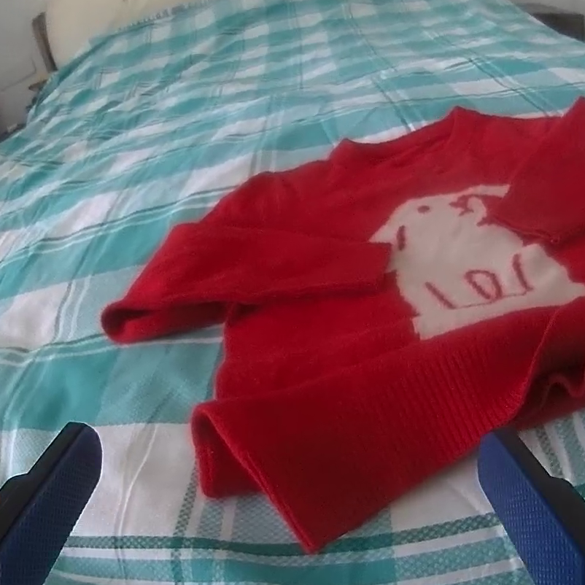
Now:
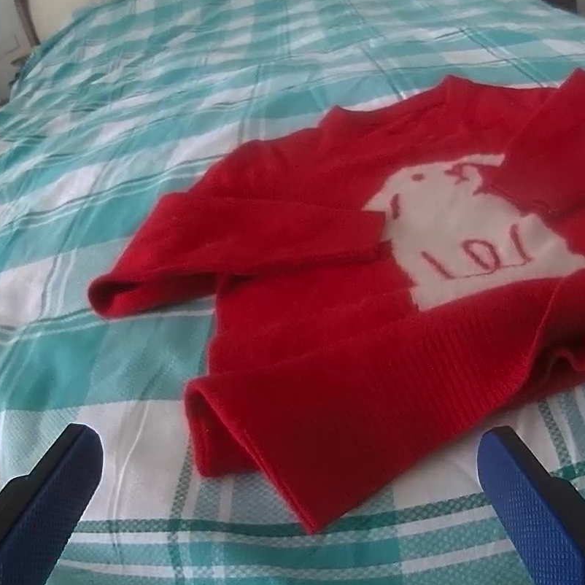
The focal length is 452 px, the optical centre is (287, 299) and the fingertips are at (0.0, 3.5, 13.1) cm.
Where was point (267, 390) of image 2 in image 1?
[271, 415]
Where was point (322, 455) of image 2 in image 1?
[322, 478]
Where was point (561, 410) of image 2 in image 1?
[558, 435]
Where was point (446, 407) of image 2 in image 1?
[444, 433]
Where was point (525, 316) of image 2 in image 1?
[524, 343]
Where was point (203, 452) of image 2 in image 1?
[207, 474]
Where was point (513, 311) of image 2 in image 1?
[512, 338]
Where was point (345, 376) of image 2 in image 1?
[346, 402]
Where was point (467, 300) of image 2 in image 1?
[468, 329]
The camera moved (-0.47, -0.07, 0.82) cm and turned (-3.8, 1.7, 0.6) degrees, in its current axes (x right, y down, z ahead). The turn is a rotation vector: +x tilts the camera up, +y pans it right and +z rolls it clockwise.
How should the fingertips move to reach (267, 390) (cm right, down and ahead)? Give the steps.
Same point in image 1: (271, 415)
Lens distortion: small
Without the rotation = (271, 415) rotated by (3.8, -1.7, -0.6) degrees = (259, 384)
Disparity in x = 259 - 267 = -8 px, too small to triangulate
Estimated depth: about 19.1 cm
Right of the camera = (x - centre x) * depth / focal length = (267 - 287) * 19.1 / 452 = -0.8 cm
Down from the camera = (y - centre y) * depth / focal length = (390 - 299) * 19.1 / 452 = 3.8 cm
Offset = (right, down, depth) - fingertips = (-0.8, 3.8, 19.1) - (0.0, 3.5, 13.1) = (-0.8, 0.3, 6.0) cm
Between the fingers? no
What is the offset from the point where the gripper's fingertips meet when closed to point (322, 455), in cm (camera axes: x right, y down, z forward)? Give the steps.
Same point in image 1: (322, 478)
Lens distortion: too large to triangulate
Estimated depth: about 17.7 cm
Right of the camera: about 1.5 cm
Down from the camera: about 6.4 cm
Offset = (right, down, depth) - fingertips = (1.5, 6.4, 17.7) - (0.0, 3.5, 13.1) = (1.5, 2.9, 4.6) cm
Between the fingers? no
